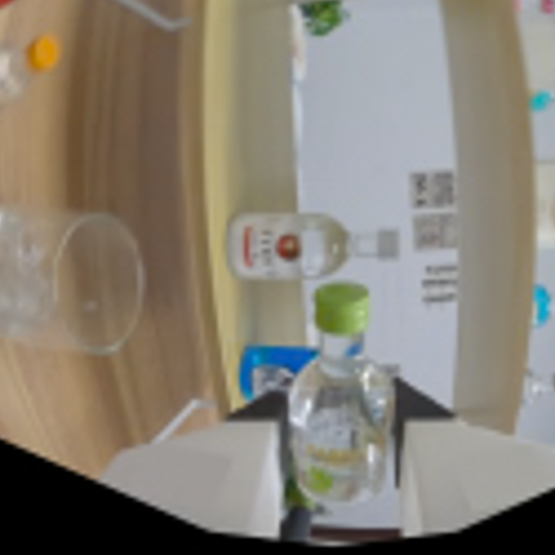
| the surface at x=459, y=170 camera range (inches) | 12.2 |
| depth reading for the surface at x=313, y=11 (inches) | 45.0 |
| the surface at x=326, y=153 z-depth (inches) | 75.7 |
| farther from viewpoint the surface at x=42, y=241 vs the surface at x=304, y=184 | surface at x=304, y=184 |
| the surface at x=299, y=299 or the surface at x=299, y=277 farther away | surface at x=299, y=299 |
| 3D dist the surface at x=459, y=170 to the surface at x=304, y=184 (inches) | 68.2 |
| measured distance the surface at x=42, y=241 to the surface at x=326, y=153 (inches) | 75.8 |
